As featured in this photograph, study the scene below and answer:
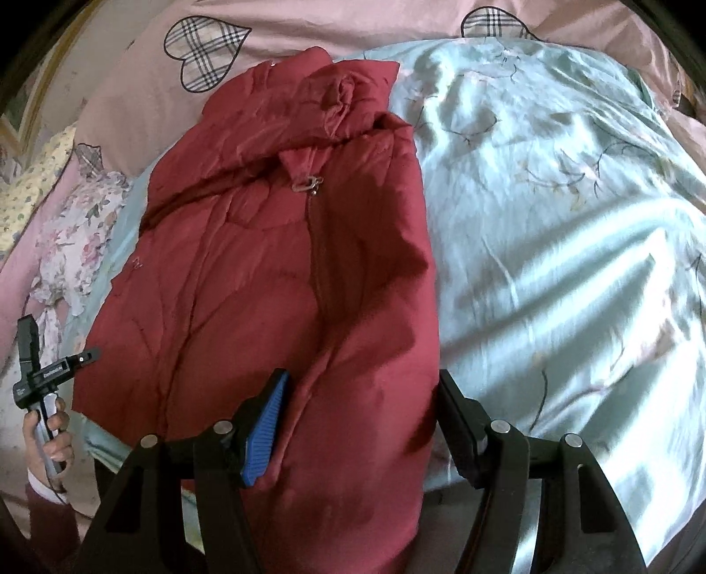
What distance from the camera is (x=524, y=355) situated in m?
0.118

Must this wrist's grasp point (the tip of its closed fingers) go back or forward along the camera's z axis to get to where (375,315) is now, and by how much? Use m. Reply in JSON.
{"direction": "back", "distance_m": 0.020}

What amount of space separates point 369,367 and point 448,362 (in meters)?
0.057

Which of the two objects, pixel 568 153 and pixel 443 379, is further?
pixel 568 153

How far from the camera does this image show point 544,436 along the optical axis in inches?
3.57

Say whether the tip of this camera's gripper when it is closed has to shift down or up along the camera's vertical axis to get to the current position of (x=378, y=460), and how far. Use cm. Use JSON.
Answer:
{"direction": "down", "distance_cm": 1.8}

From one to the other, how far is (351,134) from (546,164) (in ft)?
0.641

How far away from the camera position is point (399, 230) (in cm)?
13.0

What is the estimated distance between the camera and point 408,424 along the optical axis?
0.298 feet

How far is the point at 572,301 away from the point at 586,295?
0.012 meters

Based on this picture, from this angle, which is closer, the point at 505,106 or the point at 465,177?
the point at 465,177

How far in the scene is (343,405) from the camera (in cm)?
9.1

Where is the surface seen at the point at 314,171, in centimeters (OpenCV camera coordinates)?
(-4.2, -12.7, 24.1)

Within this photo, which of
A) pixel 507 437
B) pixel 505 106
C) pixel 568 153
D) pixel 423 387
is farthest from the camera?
pixel 505 106

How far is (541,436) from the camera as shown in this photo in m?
0.091

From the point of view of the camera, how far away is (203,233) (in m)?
0.280

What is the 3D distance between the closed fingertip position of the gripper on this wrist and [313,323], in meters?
0.039

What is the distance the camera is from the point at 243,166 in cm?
27.4

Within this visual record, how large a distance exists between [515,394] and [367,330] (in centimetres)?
8.0

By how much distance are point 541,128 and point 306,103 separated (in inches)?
10.34

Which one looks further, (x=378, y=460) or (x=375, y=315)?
(x=375, y=315)

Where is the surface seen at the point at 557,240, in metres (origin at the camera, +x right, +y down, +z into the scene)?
(0.128, -0.040, 0.137)

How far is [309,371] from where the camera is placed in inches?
4.17

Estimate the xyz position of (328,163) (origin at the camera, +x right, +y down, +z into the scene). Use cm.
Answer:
(-2.8, -13.1, 23.2)

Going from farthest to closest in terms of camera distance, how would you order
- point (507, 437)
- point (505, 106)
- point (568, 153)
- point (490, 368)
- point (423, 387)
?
point (505, 106) → point (568, 153) → point (490, 368) → point (423, 387) → point (507, 437)

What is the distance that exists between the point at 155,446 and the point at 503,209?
234 millimetres

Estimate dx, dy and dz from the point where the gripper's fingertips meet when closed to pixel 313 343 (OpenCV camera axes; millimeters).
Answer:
(-24, -16, 7)
